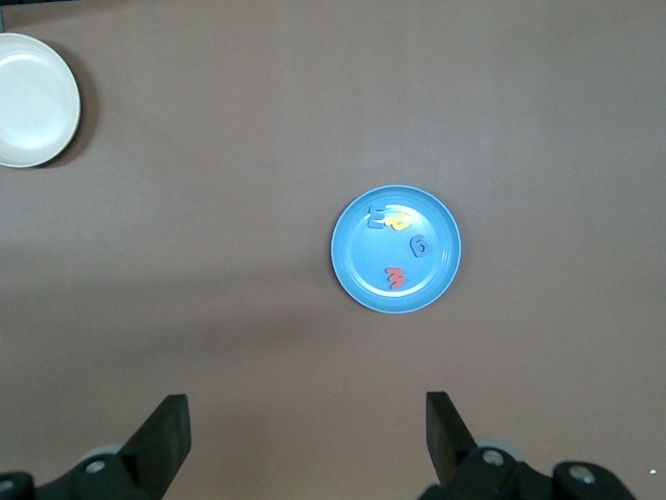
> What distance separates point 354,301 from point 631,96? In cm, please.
about 52.4 cm
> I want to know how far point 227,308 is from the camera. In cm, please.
about 65.7 cm
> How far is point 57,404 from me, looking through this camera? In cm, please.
about 68.2 cm
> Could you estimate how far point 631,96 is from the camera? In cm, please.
about 60.3 cm
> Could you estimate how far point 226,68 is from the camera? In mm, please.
about 620 mm
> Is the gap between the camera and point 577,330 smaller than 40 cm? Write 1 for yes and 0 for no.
0
